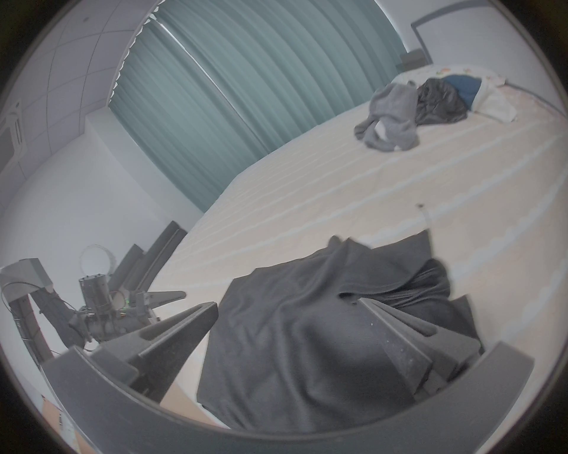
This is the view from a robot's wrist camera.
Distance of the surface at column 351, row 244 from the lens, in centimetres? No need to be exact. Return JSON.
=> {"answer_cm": 18}
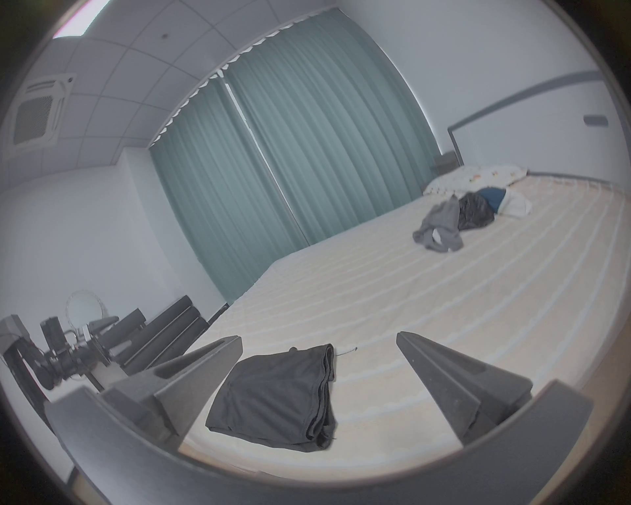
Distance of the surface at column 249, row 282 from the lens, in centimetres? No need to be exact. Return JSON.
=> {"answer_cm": 218}
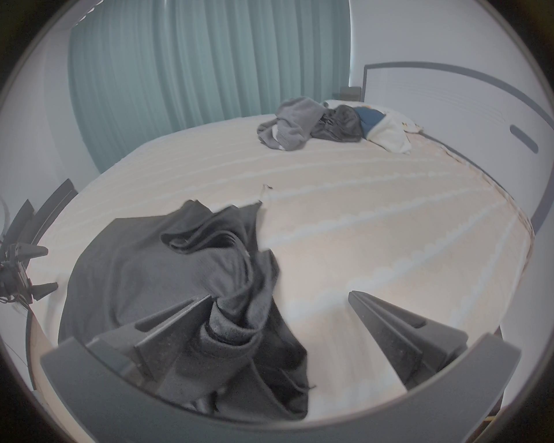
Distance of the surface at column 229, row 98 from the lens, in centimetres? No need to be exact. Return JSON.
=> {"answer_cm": 111}
